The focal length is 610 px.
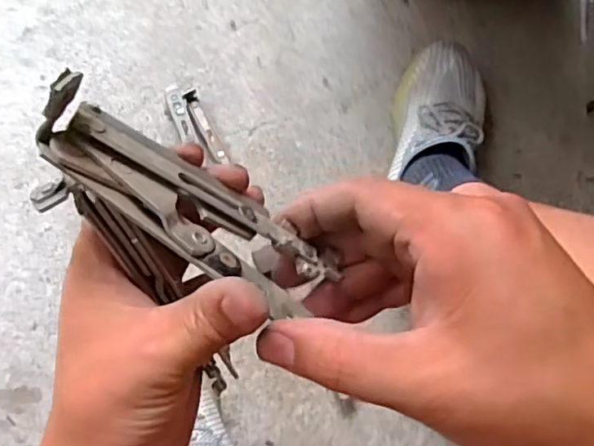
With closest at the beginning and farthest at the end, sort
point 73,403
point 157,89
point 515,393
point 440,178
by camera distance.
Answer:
point 515,393 → point 73,403 → point 440,178 → point 157,89

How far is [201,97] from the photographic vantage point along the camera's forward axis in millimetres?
827

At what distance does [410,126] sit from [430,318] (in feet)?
1.801

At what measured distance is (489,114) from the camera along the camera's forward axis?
2.807 ft

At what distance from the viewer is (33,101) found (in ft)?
2.672

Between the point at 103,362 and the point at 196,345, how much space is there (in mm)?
42

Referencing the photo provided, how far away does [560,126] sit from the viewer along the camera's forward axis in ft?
2.820

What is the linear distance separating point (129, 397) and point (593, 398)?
0.169m

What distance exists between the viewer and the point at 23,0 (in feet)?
2.744

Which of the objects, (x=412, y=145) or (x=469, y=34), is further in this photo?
(x=469, y=34)

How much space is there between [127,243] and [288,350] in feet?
0.277

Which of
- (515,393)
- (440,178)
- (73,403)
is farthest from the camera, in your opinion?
(440,178)

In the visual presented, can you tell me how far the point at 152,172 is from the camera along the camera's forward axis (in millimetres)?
246

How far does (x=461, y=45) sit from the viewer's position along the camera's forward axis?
0.833 meters

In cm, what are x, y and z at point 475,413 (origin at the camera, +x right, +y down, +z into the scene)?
(6.1, 6.7, 21.9)

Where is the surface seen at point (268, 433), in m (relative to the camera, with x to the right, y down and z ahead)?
(-0.040, 0.274, 0.777)

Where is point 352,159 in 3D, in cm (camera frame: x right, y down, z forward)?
(6.8, -8.2, 83.2)

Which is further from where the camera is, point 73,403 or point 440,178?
point 440,178

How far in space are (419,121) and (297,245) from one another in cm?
50.0

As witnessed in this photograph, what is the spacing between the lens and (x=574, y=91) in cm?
86.6

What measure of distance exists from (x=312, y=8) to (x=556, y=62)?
1.071 feet

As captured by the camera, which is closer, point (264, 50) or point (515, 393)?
point (515, 393)

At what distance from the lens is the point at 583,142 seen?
0.853 meters
